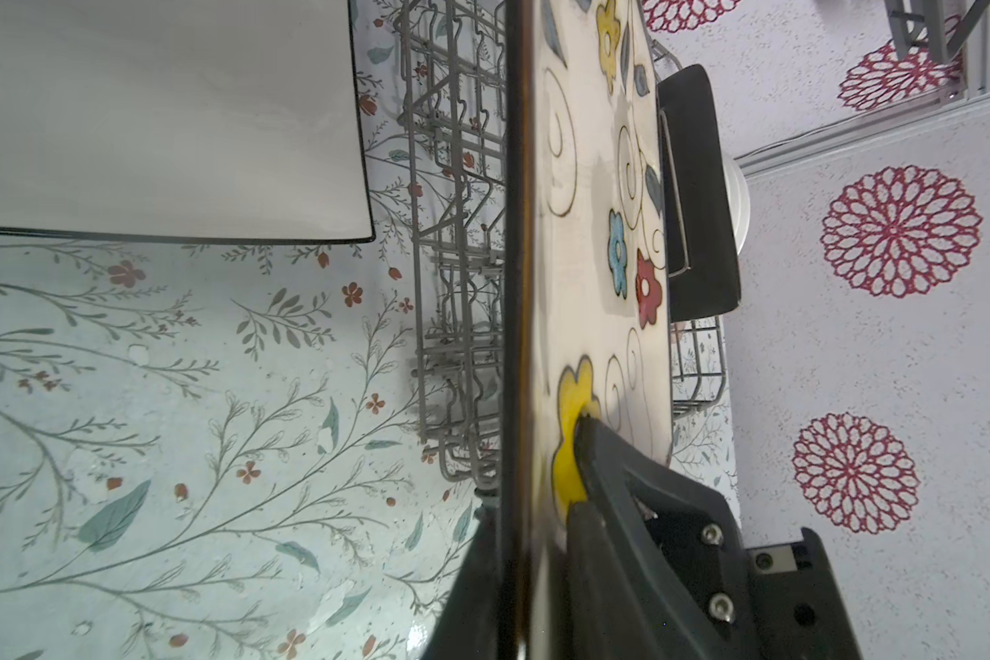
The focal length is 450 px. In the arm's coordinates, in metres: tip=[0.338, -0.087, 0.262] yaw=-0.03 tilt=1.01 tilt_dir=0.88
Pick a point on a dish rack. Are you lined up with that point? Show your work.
Dish rack: pixel (443, 67)
Going straight down, the gripper lands at: (236, 449)
Offset right in the picture ≈ 0.125 m
Offset up in the picture ≈ 0.324 m
Picture right, in the arm's axes = (cos(yaw), sin(yaw)) = (cos(-0.03), sin(-0.03)) = (1.000, -0.030)
Picture up, in the arm's axes = (-sin(yaw), cos(yaw)) = (0.030, 1.000)
Move = offset right * picture right + offset up * picture up = 0.125 * (1.000, -0.030) + 0.324 * (0.030, 1.000) = (0.135, 0.320) m
Goal = tip + move = (0.338, -0.087) + (0.135, 0.320) = (0.473, 0.233) m
Distance to move = sqrt(0.135^2 + 0.320^2) = 0.347 m
Lined up (within 0.02 m)? 0.347 >= 0.02, so no
